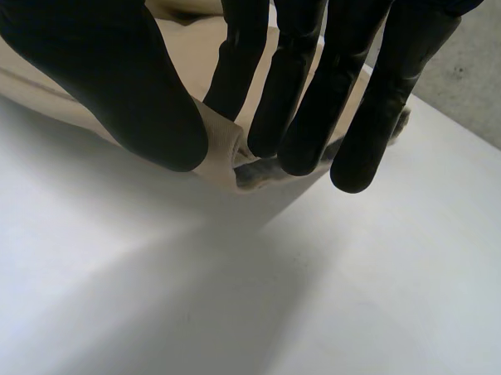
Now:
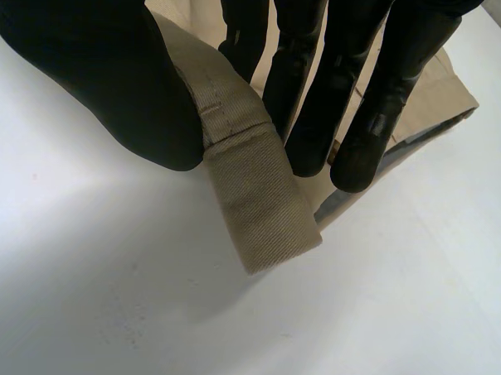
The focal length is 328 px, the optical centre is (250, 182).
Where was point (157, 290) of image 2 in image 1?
out of view
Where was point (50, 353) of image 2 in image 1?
out of view
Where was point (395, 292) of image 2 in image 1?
out of view
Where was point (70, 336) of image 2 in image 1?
out of view
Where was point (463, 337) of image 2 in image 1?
out of view
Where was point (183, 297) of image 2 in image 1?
out of view
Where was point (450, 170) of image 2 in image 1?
[388, 223]
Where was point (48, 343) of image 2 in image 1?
out of view
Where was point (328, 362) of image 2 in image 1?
out of view
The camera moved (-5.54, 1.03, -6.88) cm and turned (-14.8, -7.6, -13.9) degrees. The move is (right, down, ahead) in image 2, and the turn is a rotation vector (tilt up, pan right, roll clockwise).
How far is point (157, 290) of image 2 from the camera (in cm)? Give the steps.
In image 1: out of view, so can't triangulate
Depth by eye ≈ 17.5 cm
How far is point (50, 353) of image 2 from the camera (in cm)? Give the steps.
In image 1: out of view, so can't triangulate
Depth by eye ≈ 14.6 cm
